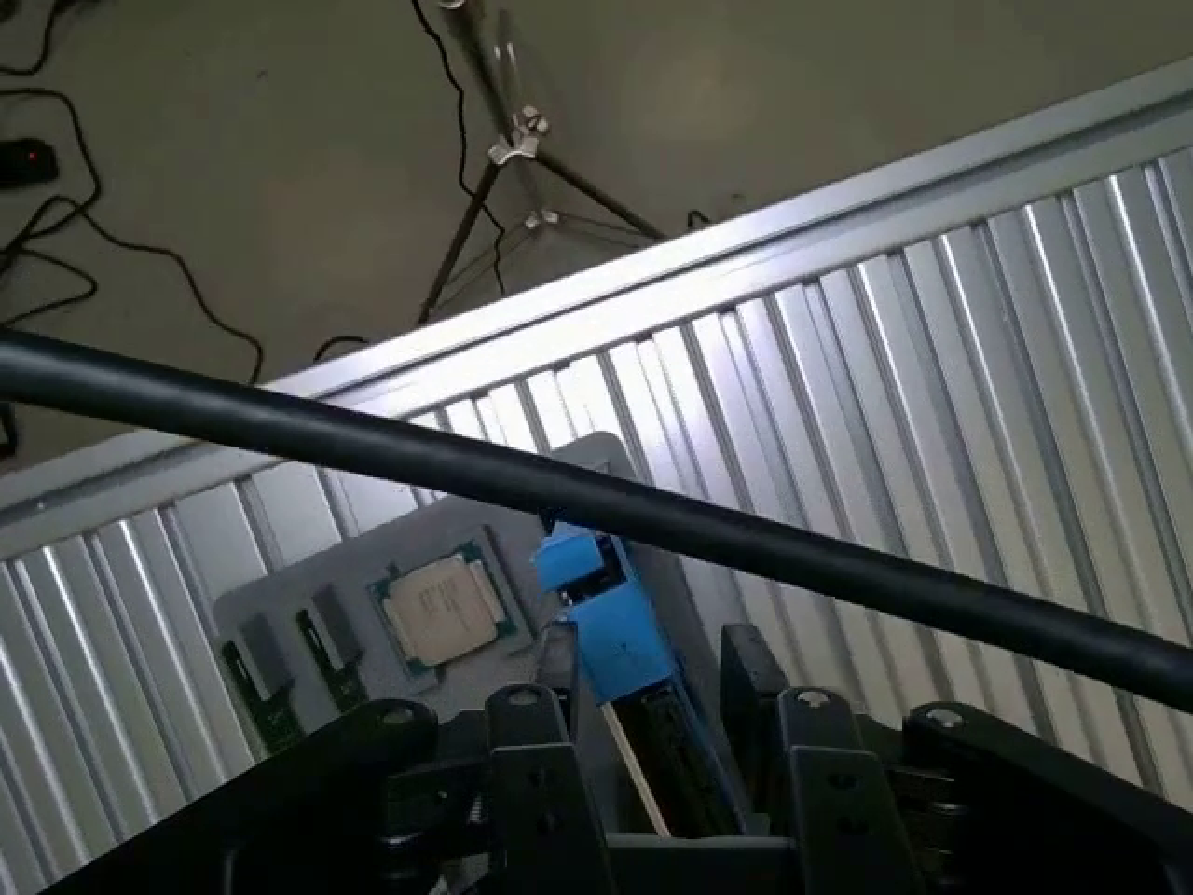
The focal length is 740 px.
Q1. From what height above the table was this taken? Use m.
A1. 0.339 m

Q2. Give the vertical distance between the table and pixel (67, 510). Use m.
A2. 0.000 m

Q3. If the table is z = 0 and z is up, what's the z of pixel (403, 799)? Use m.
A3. 0.247 m

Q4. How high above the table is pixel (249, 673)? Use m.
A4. 0.028 m

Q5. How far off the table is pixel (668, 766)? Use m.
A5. 0.157 m

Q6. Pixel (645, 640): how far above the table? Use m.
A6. 0.161 m

